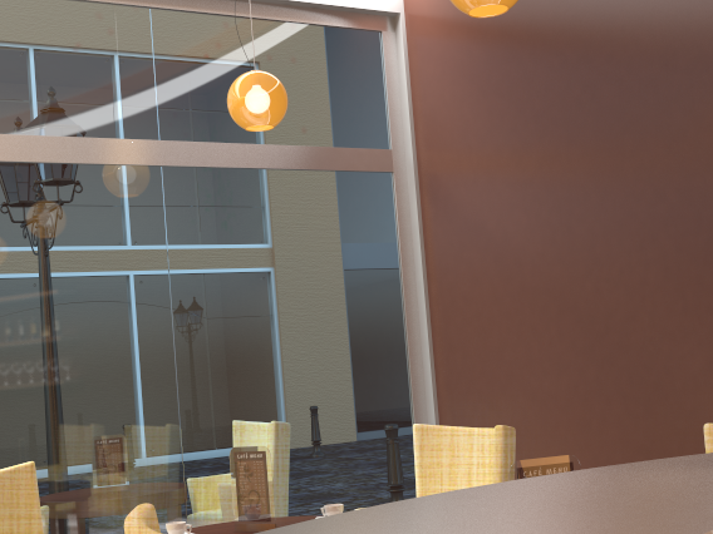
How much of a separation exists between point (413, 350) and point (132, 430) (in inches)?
74.1

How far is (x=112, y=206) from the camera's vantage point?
6012 millimetres

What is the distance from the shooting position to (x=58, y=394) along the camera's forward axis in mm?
5731

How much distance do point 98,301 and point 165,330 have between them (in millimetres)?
405

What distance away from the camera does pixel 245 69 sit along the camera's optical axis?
654 cm

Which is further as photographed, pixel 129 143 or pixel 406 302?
pixel 406 302

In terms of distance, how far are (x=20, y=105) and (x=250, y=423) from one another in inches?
83.8

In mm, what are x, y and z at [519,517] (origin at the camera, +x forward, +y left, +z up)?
(1262, -185, -285)

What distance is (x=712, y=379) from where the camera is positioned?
4.98 metres

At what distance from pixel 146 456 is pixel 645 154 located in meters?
3.01

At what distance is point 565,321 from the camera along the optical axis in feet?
19.2

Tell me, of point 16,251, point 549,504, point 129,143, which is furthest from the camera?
point 129,143

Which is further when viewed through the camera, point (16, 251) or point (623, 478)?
point (16, 251)

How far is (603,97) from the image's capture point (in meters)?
5.58

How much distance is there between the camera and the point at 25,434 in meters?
5.62

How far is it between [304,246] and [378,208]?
1.94 ft

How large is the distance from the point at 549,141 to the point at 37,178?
2.70m

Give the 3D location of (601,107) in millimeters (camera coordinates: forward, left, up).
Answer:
(5595, -1219, 794)

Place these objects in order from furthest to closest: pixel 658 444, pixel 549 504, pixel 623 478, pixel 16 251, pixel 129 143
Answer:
pixel 129 143 > pixel 16 251 > pixel 658 444 > pixel 623 478 > pixel 549 504

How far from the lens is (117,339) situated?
593 centimetres

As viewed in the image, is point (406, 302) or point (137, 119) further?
point (406, 302)

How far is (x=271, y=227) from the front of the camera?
6508mm

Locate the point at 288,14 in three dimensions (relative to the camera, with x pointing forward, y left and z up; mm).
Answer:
(6733, 412, 1515)
